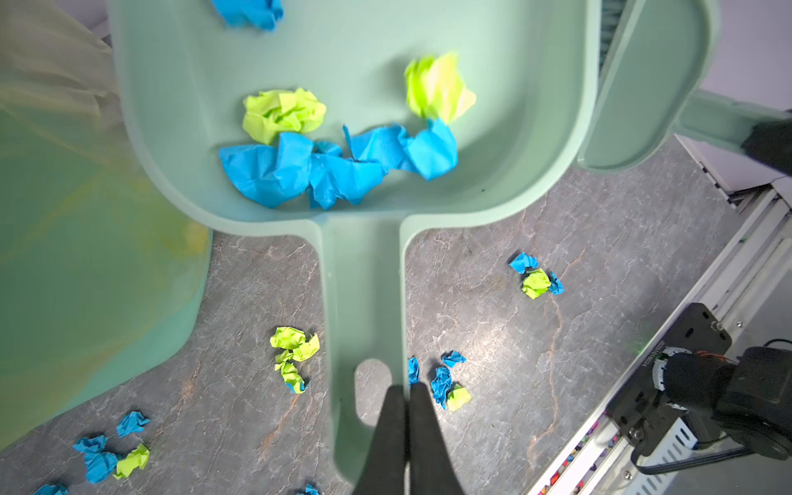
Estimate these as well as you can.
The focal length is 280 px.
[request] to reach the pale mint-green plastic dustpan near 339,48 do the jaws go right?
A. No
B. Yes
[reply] A
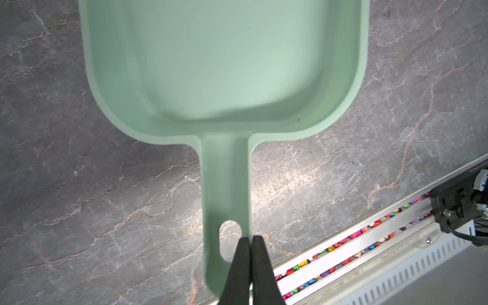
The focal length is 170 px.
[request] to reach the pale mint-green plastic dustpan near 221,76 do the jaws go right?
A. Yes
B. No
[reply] B
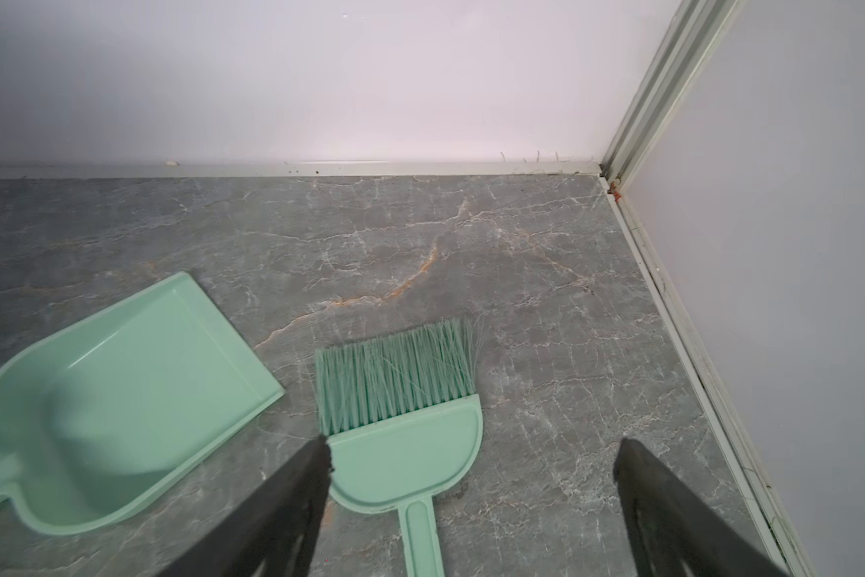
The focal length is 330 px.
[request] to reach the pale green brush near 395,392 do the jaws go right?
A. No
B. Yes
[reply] A
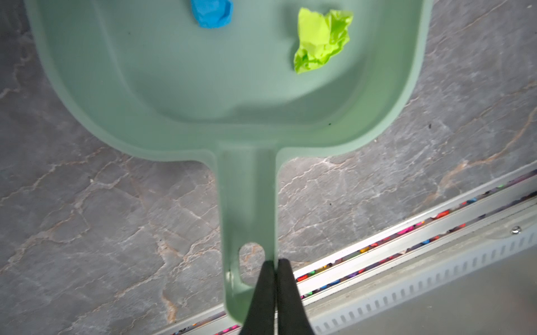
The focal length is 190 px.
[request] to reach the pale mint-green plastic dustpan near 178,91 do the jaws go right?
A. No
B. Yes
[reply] A
